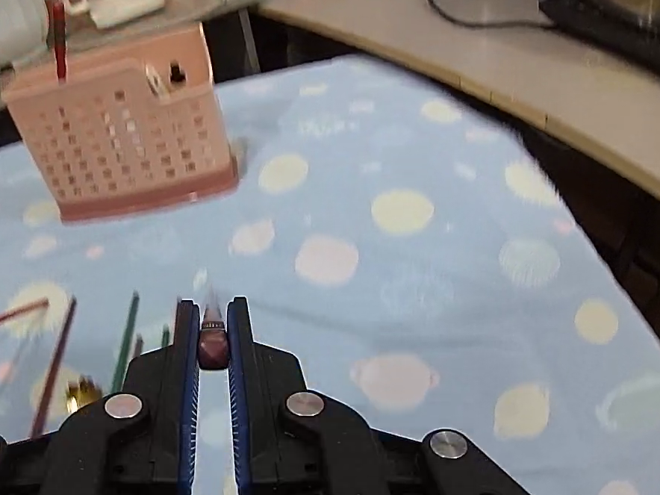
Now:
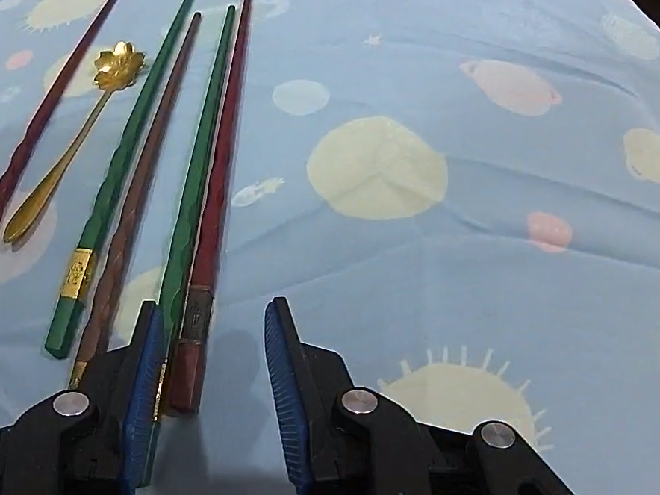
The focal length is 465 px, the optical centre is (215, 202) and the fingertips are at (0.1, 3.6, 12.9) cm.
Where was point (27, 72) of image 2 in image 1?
[14, 386]
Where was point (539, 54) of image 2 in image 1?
[427, 332]
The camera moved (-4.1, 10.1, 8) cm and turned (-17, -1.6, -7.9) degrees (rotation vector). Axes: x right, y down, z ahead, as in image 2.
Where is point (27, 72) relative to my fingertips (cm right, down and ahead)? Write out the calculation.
Same point in image 1: (14, 386)
Lens distortion: too large to triangulate
Estimated depth ≈ 25.5 cm
Right of the camera ≈ -11.3 cm
Down from the camera ≈ -7.8 cm
Offset = (right, down, depth) - fingertips = (-11.3, -7.8, 25.5) - (0.1, 3.6, 12.9) = (-11.4, -11.4, 12.6) cm
Would the fingertips close on that exact spot? no
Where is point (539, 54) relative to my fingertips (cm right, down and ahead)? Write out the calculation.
Same point in image 1: (427, 332)
Lens distortion: too large to triangulate
Estimated depth ≈ 19.7 cm
Right of the camera ≈ 17.6 cm
Down from the camera ≈ -8.0 cm
Offset = (right, down, depth) - fingertips = (17.6, -8.0, 19.7) - (0.1, 3.6, 12.9) = (17.5, -11.6, 6.8) cm
Would the fingertips close on that exact spot? no
